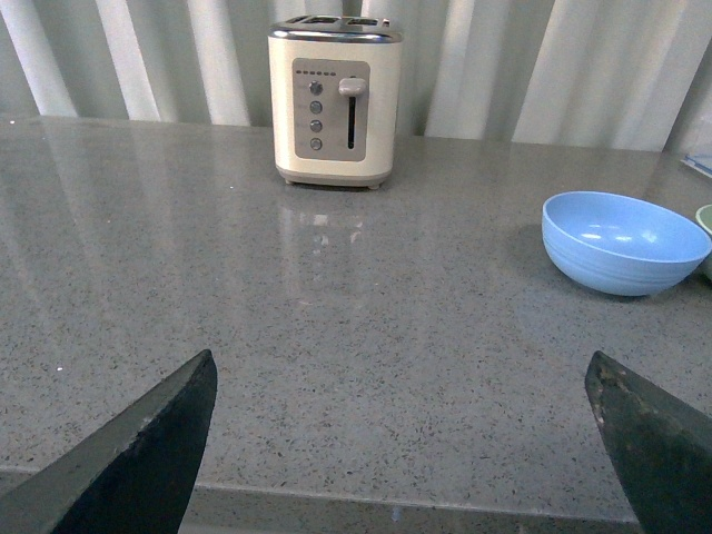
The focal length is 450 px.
Is the gripper going to be short of the blue bowl at (x=636, y=261) even after moving 40 centimetres in the direction it points? Yes or no?
=> no
Gripper needs to go left or right to reach the blue bowl at (x=636, y=261)?
=> right
